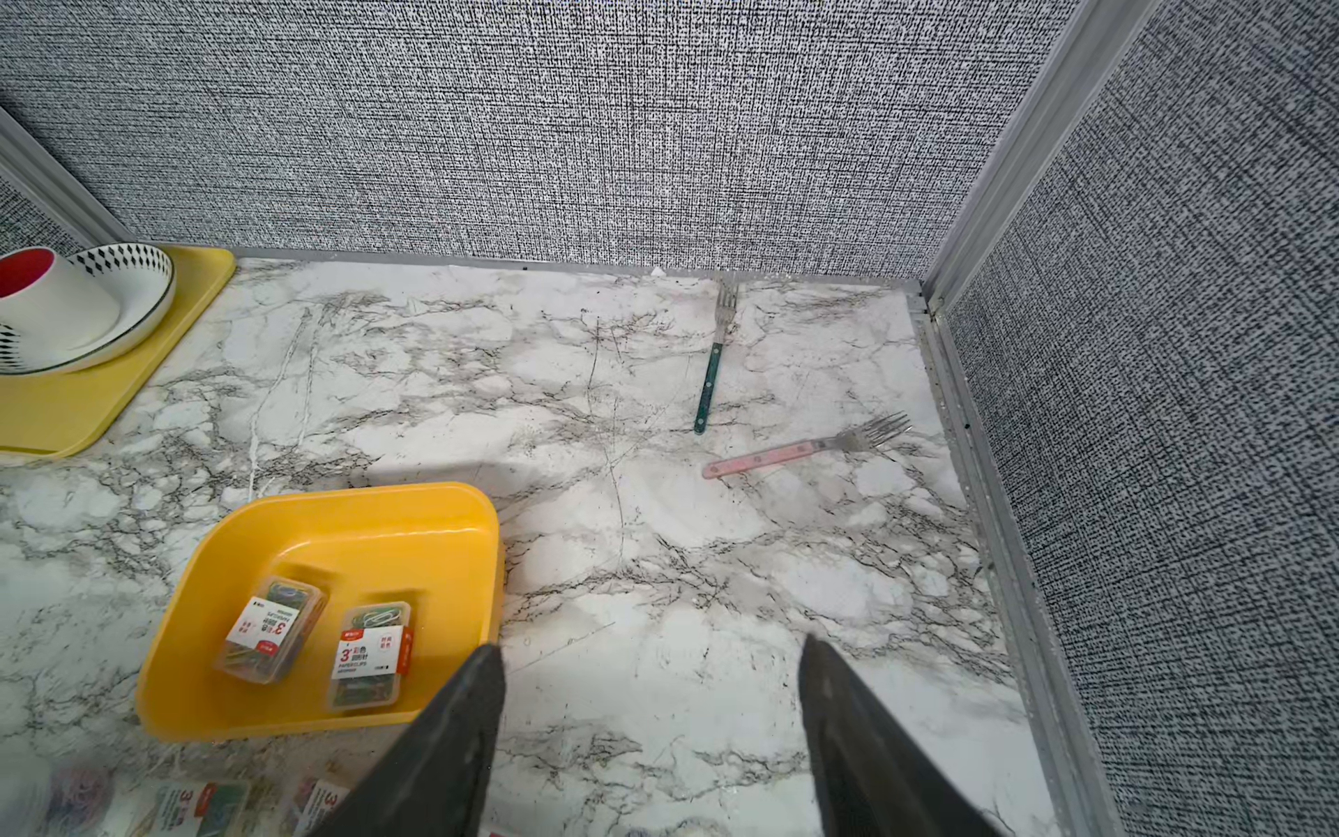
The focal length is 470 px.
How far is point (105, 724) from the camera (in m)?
0.37
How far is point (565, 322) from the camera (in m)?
0.60
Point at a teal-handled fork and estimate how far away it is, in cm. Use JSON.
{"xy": [727, 298], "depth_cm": 61.6}
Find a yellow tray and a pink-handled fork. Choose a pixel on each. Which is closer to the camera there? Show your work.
Yellow tray: pixel (397, 542), depth ≈ 44.2 cm
Pink-handled fork: pixel (876, 431), depth ≈ 50.8 cm
Compare the depths: 44.2 < 50.8
Closer: yellow tray
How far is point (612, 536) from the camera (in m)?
0.45
